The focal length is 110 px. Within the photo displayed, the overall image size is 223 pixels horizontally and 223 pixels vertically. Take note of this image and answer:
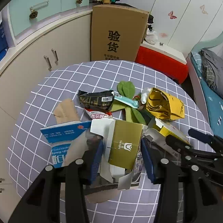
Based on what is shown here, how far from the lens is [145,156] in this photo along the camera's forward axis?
86mm

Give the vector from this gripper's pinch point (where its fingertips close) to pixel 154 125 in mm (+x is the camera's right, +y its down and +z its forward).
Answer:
(61, -16, 39)

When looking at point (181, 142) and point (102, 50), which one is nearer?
point (181, 142)

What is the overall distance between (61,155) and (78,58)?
2.850ft

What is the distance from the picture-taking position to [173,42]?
3.530ft

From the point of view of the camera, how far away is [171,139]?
0.138m

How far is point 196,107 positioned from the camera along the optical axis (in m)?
0.261

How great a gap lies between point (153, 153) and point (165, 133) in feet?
0.326

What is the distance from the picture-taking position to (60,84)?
0.251m

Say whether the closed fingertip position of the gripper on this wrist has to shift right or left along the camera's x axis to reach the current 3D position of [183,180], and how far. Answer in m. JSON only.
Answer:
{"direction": "right", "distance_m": 0.044}

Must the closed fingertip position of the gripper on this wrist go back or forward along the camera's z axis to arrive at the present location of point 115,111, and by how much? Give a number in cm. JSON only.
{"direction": "forward", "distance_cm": 9.9}

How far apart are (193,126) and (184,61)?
1.253 m

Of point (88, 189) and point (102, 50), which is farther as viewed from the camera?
point (102, 50)

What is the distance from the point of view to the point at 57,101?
228 mm

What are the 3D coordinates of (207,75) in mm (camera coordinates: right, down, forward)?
(1047, -419, 746)

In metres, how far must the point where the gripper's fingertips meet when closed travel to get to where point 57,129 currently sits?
0.090

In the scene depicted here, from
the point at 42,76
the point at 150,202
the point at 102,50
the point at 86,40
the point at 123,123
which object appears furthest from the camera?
the point at 102,50

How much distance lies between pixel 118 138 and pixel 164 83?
270mm

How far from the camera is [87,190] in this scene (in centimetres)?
12.3

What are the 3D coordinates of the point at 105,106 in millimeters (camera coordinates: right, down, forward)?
(-12, -10, 199)

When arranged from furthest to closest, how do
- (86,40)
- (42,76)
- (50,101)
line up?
(86,40) > (42,76) > (50,101)

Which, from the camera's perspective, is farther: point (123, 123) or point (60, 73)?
point (60, 73)

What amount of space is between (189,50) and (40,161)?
6.182ft

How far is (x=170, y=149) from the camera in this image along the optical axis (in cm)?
16.7

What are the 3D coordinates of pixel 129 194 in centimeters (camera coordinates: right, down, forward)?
(2.9, 15.5, 15.0)

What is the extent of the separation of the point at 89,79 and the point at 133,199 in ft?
0.966

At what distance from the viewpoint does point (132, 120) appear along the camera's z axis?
0.673 feet
